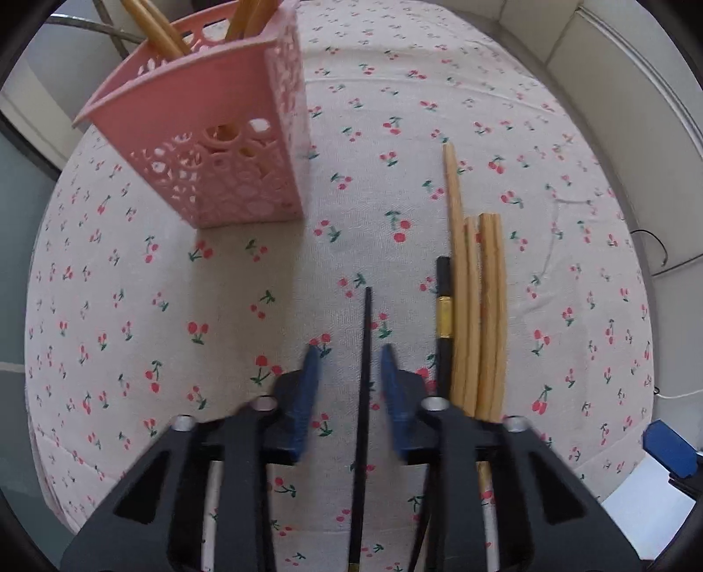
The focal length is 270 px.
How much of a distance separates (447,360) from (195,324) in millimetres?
130

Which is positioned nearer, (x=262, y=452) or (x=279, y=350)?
(x=262, y=452)

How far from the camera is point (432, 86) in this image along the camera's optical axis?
170 millimetres

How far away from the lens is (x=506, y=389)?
0.396ft

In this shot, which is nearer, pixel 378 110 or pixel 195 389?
pixel 195 389

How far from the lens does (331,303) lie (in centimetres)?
13.0

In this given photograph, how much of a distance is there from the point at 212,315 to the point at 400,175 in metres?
0.13

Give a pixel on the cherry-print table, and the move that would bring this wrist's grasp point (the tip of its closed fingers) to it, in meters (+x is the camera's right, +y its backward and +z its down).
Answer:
[440, 110], offset (0.066, -0.033, -0.166)

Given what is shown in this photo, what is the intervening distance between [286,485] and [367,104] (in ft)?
0.79

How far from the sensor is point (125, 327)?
0.12 m

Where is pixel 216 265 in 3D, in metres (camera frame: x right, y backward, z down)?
(-0.073, -0.133, -0.012)

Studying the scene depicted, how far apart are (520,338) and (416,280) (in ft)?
0.23

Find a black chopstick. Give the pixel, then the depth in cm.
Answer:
(364,374), 12.3 cm

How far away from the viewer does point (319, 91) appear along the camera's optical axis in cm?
16.6

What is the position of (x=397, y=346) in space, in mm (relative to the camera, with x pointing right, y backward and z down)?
(22, -126, 28)

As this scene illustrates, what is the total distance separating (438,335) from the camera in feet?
0.41

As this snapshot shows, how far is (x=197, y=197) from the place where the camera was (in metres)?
0.11

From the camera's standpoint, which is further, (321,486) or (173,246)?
(173,246)

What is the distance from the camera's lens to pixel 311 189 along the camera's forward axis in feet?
0.47
